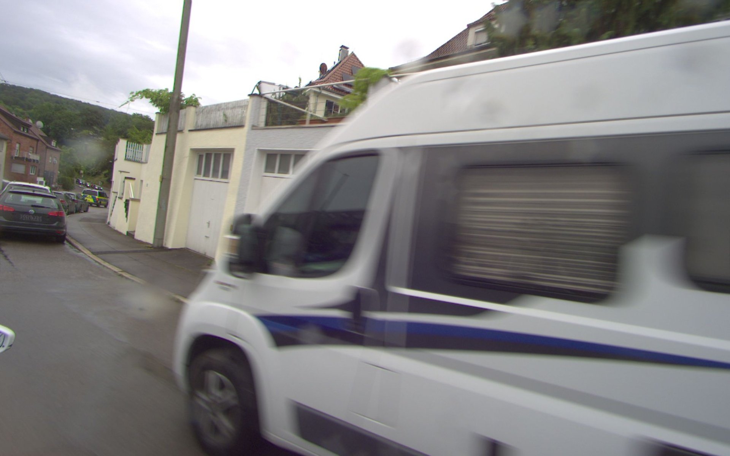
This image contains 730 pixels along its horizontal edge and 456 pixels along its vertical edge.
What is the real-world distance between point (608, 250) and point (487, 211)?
0.51 metres

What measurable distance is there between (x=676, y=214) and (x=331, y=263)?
4.84 ft

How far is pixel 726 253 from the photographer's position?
1.34m

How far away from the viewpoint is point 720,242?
1329mm

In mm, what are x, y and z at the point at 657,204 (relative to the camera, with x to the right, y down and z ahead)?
(948, -106, 1221)

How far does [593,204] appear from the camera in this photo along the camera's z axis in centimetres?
165

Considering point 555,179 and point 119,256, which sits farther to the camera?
point 119,256

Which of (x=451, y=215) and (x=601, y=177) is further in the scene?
(x=451, y=215)

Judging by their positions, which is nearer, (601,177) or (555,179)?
(601,177)

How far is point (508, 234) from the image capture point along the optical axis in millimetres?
1689

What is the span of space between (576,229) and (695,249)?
36 cm

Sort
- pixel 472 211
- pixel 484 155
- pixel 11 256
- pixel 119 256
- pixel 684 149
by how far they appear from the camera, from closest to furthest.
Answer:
pixel 684 149
pixel 484 155
pixel 472 211
pixel 11 256
pixel 119 256

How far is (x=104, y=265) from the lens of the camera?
356 inches

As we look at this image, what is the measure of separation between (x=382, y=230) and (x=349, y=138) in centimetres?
57

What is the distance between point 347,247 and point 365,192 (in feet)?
3.25

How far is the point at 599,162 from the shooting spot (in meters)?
1.46

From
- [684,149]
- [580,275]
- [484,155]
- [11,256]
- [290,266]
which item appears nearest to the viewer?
[684,149]

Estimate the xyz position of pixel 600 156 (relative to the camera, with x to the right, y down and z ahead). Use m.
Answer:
(0.90, -0.30, 1.44)

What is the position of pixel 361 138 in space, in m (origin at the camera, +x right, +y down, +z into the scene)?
(-0.03, -0.52, 2.03)

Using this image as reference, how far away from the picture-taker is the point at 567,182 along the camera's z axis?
5.20 feet

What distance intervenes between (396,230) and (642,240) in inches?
38.1

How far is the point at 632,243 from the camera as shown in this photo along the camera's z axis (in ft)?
4.13

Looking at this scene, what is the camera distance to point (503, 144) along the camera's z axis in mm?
1650
